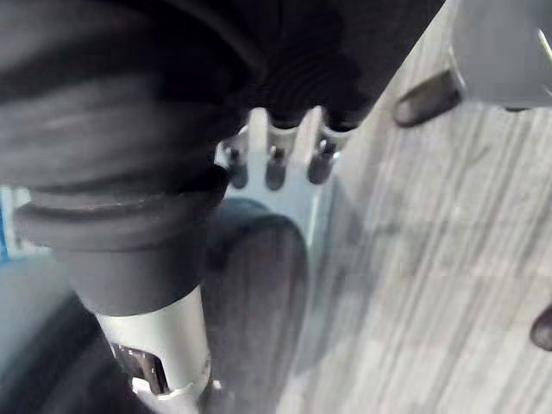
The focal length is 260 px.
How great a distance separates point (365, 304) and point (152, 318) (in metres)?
0.642

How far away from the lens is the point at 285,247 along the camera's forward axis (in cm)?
31.6

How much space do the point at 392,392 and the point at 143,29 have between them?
81.0 centimetres

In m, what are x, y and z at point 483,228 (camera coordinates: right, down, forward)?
(0.423, 0.021, 0.515)

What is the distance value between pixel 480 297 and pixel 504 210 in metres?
0.182

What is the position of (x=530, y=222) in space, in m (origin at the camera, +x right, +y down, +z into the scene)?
(0.490, 0.008, 0.484)

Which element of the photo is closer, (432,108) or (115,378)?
(115,378)

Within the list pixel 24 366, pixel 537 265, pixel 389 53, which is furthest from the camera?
pixel 537 265

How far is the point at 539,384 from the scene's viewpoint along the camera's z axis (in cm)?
50.6

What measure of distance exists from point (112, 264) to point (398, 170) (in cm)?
60.0

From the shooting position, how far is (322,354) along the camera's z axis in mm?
692

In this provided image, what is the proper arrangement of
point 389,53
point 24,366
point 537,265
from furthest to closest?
point 537,265, point 24,366, point 389,53

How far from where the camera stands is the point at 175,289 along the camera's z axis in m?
0.063

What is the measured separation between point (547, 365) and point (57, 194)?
79.9cm

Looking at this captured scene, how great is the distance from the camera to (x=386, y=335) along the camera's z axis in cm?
61.5

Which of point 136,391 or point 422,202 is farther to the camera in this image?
point 422,202

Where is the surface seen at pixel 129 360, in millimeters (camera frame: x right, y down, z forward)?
(-38, 39, 71)

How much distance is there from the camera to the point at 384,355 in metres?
0.624

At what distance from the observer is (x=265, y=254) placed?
0.280 m

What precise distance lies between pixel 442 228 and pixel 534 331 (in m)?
0.263

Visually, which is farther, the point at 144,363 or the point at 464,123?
the point at 464,123

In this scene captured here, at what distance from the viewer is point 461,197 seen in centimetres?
52.1

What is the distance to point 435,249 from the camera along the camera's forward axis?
0.551 meters
